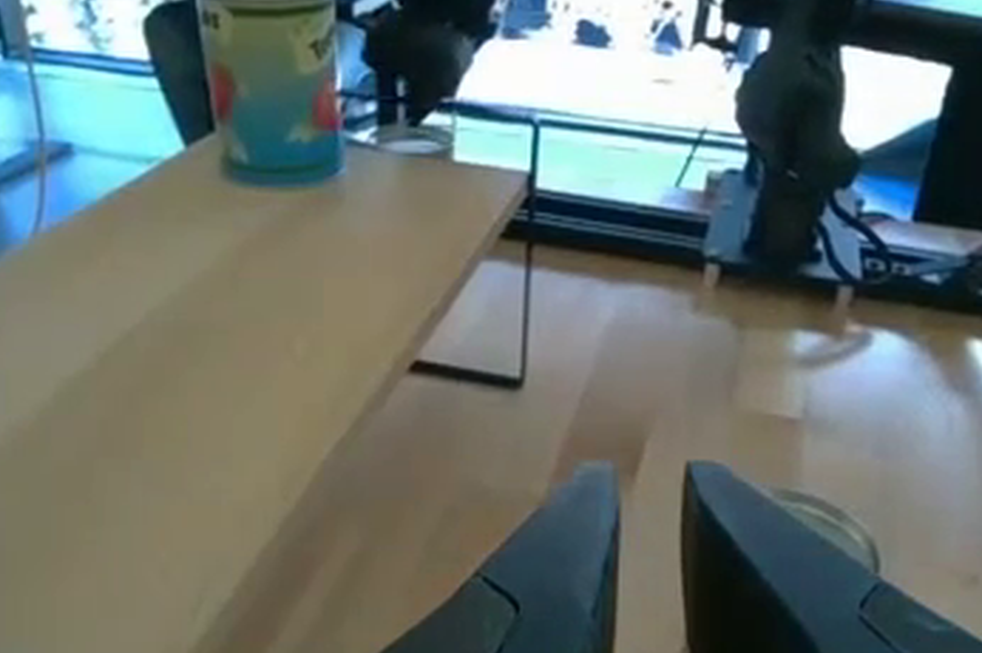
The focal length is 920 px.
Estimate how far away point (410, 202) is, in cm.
48.0
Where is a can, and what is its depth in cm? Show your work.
Position in the image: (262, 7)
Edges: (207, 81), (335, 73)
Apparent size = sqrt((335 - 207)^2 + (81 - 73)^2) = 128 px
Real size: about 6.2 cm
Depth = focal length * real size / apparent size = 920 * 6.2 / 128 = 44.6 cm
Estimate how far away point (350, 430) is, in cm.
32.1
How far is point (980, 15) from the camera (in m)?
1.01
